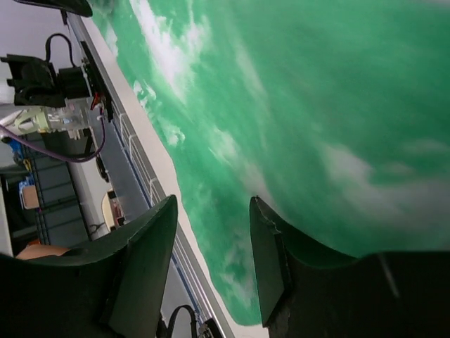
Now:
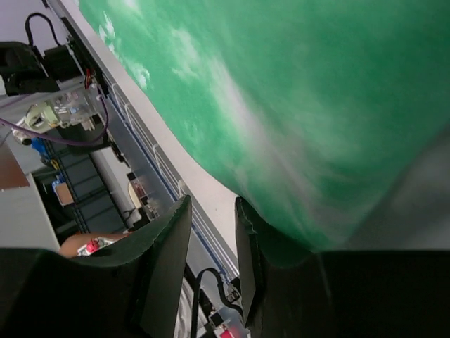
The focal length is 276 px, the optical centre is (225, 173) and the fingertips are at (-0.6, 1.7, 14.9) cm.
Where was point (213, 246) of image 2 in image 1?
[192, 284]
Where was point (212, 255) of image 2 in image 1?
[189, 293]
